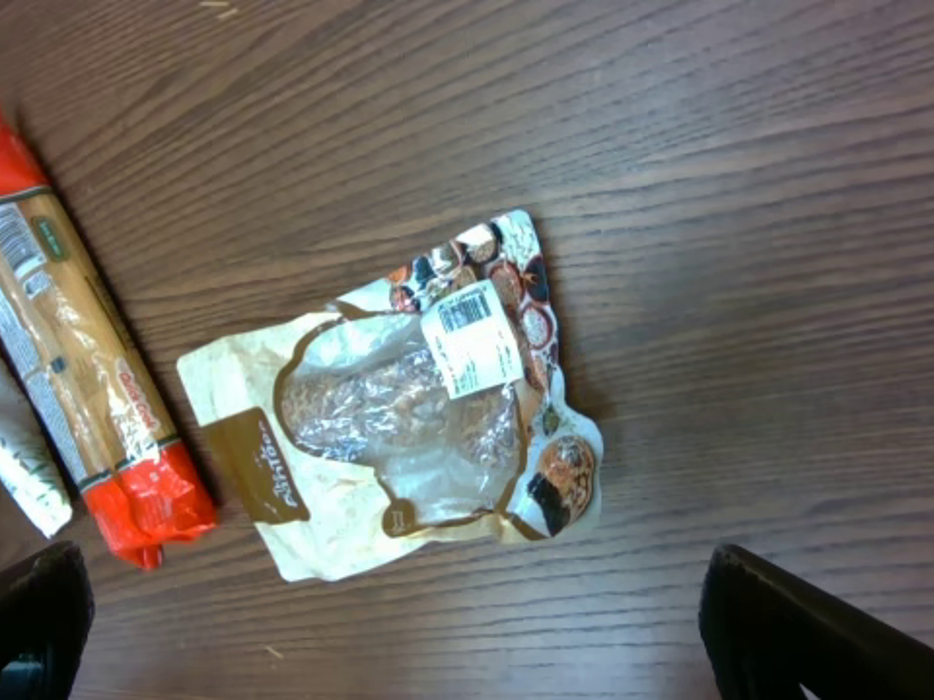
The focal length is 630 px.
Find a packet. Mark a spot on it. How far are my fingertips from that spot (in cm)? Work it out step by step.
Where the fingertips would meet: at (391, 579), depth ≈ 9.5 cm
Packet: at (395, 434), depth ≈ 32.2 cm
Forward = object depth - fingertip depth = 32.2 - 9.5 = 22.7 cm
Right of the fingertips ≈ 0.2 cm
Down from the fingertips ≈ 1.0 cm
Total distance = sqrt(forward^2 + right^2 + down^2) = sqrt(22.7^2 + 0.2^2 + 1.0^2) = 22.7 cm
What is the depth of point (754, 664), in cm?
8.2
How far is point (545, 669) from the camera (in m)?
0.342
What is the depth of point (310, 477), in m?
0.342
